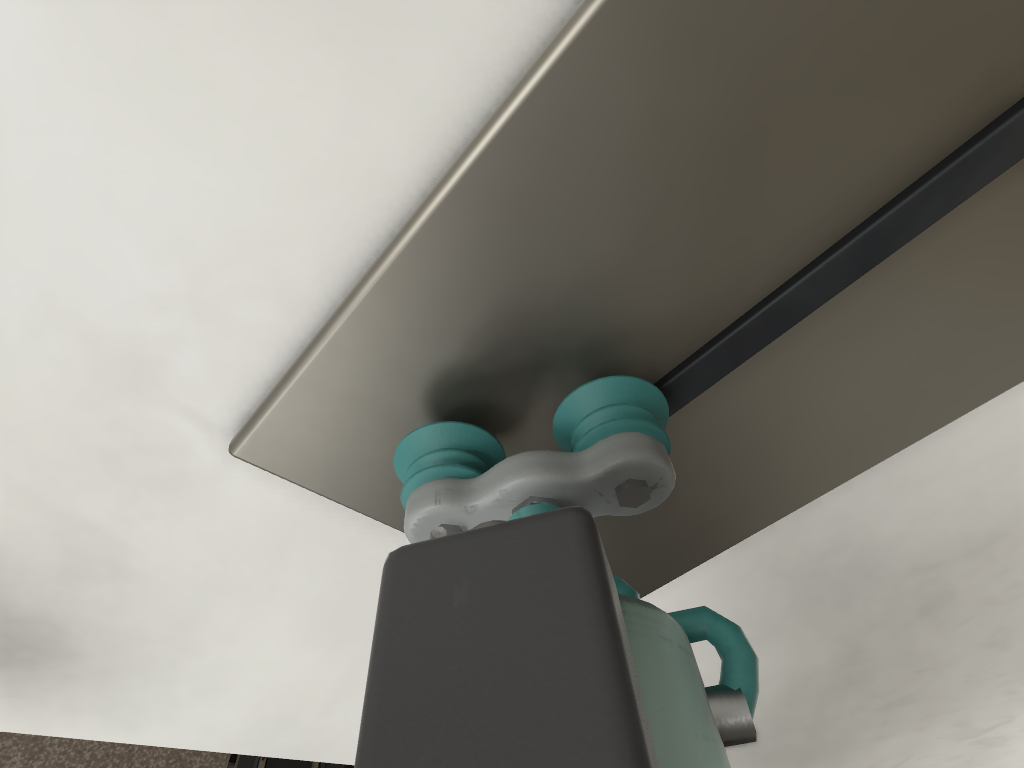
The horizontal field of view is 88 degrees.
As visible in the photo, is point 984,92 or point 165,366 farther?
point 165,366

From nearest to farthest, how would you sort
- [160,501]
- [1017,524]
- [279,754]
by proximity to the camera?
1. [160,501]
2. [1017,524]
3. [279,754]

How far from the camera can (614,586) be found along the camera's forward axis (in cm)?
7.8

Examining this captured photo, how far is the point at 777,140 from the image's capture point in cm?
11.9

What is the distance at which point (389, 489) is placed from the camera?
18.2 cm

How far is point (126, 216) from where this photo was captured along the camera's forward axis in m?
0.128

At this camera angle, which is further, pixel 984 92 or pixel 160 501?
pixel 160 501

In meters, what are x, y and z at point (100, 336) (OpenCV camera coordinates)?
(-0.114, -0.013, 0.147)

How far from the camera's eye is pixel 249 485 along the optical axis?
0.188m

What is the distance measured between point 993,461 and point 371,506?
0.238 m

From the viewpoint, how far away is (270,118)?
0.117 m

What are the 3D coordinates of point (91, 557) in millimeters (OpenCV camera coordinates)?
(-163, 67, 206)

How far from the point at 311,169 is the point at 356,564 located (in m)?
0.159

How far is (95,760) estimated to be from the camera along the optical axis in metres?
1.382

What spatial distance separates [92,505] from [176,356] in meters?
0.081

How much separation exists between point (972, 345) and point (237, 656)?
325mm

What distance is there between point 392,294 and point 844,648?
12.75 inches

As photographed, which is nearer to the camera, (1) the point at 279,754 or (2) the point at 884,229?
(2) the point at 884,229

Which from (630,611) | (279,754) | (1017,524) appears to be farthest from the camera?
(279,754)

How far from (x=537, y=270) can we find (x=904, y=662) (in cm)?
35.3

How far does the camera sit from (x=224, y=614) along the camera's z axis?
0.237 m

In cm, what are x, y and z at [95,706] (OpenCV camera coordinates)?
(-22.1, 17.1, 28.4)

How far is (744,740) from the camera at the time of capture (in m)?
0.088
